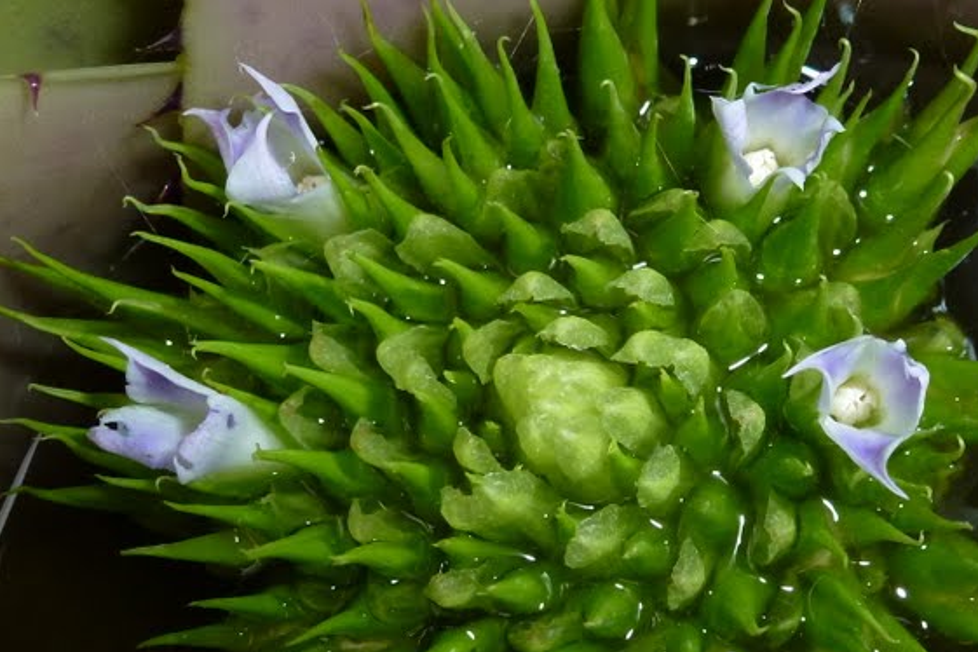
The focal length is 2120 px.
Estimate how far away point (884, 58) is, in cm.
16.6
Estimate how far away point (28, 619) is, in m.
0.162
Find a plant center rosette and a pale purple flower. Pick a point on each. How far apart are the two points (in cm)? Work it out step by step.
Plant center rosette: at (565, 410), depth ≈ 13.3 cm
Pale purple flower: at (180, 424), depth ≈ 13.9 cm
Gap across the image ≈ 2.5 cm
Depth gap = 13.9 - 13.3 = 0.6 cm
Straight-line distance = √(gap across the image² + depth gap²) = √(2.5² + 0.6²) = 2.6 cm
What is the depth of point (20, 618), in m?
0.162
